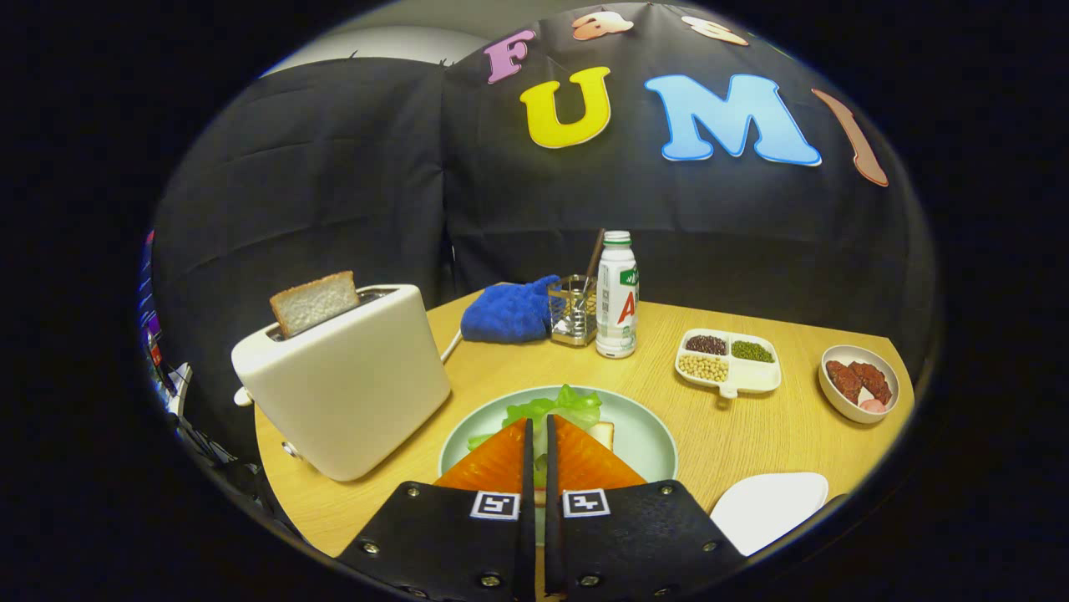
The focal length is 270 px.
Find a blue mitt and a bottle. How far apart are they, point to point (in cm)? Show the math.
Blue mitt: pixel (511, 311), depth ≈ 46.7 cm
Bottle: pixel (619, 297), depth ≈ 36.4 cm
Offset in the image plane ≈ 16.0 cm
Depth offset = 46.7 − 36.4 = 10.3 cm
Distance = √(offset in the image plane² + depth offset²) = √(16.0² + 10.3²) = 19.0 cm
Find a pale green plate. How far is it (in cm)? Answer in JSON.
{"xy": [646, 435], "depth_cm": 22.0}
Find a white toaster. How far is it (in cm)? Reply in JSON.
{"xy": [351, 393], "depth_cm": 17.7}
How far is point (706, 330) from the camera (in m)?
0.41
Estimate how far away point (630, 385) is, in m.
0.33
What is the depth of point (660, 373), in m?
0.35
